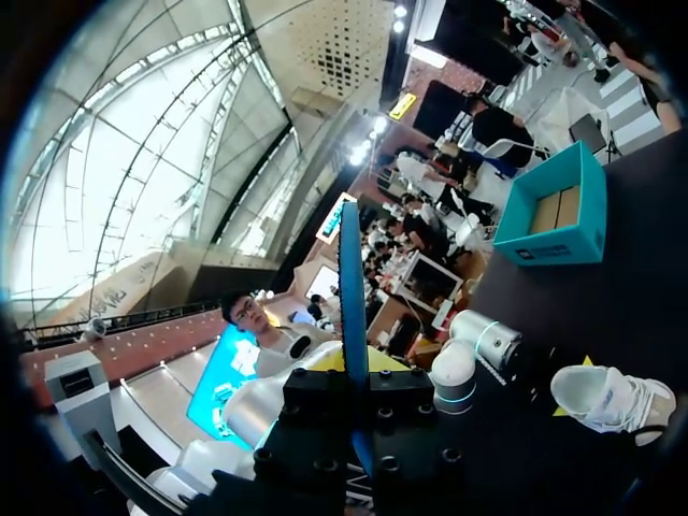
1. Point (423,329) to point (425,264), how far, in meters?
about 0.797 meters
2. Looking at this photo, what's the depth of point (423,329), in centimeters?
about 234.3 centimeters
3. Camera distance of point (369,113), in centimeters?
about 555.9 centimeters
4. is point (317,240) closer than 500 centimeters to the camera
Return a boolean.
false
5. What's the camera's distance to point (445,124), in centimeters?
about 500.0 centimeters
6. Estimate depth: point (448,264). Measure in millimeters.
about 2973 millimeters
